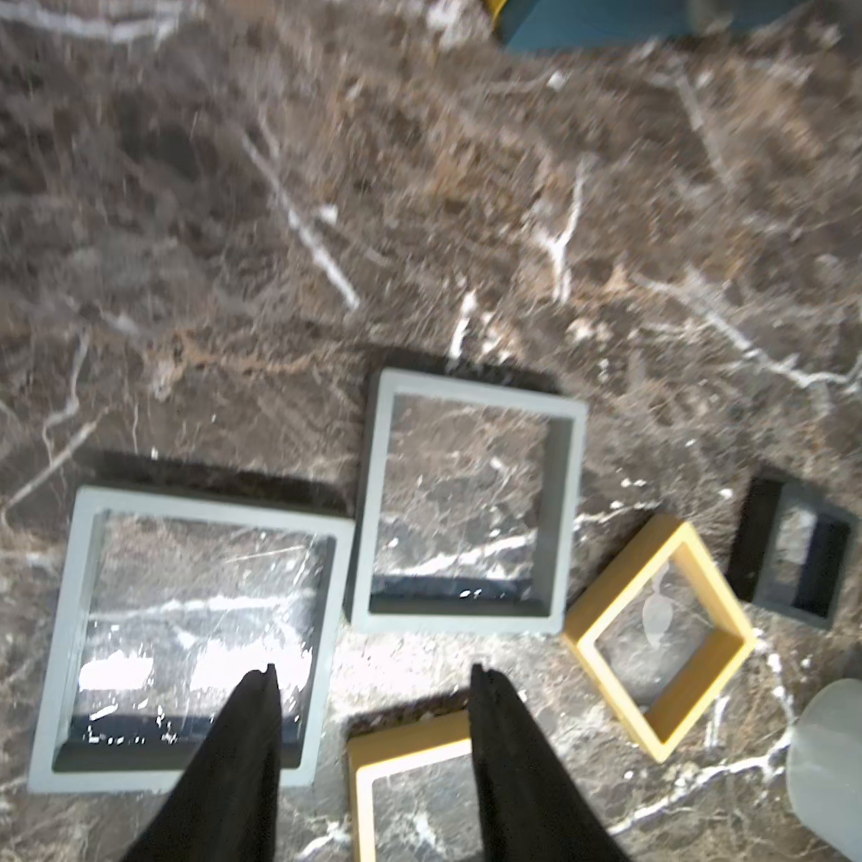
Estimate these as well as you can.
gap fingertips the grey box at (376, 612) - 13 centimeters.
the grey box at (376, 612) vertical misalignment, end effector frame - Down by 9 centimeters.
